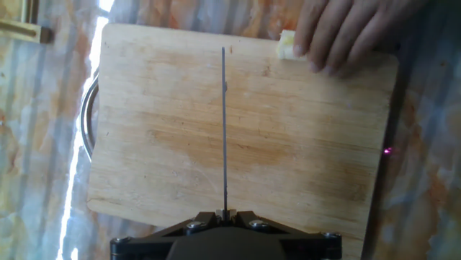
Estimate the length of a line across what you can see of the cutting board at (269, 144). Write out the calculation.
Actual span ~ 32.8 cm
Endpoints: (98, 123), (378, 158)
Apparent span = sqrt((378 - 98)**2 + (158 - 123)**2) = 282 px
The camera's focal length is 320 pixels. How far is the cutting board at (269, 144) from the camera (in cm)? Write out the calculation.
Depth = focal length * actual span / apparent span = 320 * 32.8 / 282 = 37.2 cm
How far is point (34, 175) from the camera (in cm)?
44.9
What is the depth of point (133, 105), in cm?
39.1
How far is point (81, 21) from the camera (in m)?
0.413
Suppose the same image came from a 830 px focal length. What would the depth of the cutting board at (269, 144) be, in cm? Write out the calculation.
Depth = focal length * actual span / apparent span = 830 * 32.8 / 282 = 96.5 cm
